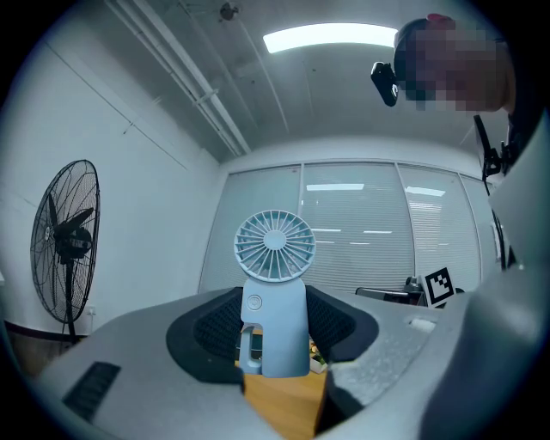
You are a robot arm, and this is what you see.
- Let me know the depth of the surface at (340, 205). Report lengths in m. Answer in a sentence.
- I'd estimate 1.20 m.
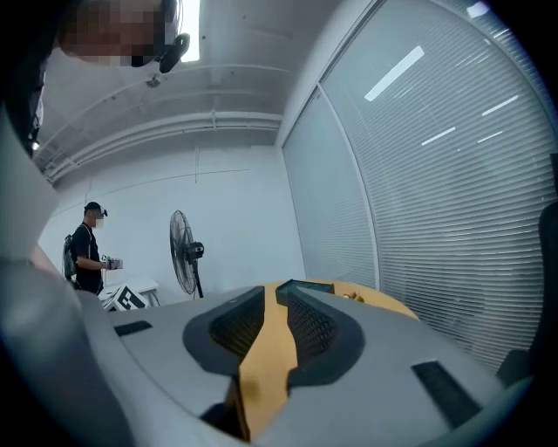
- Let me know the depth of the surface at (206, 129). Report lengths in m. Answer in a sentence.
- I'd estimate 1.60 m.
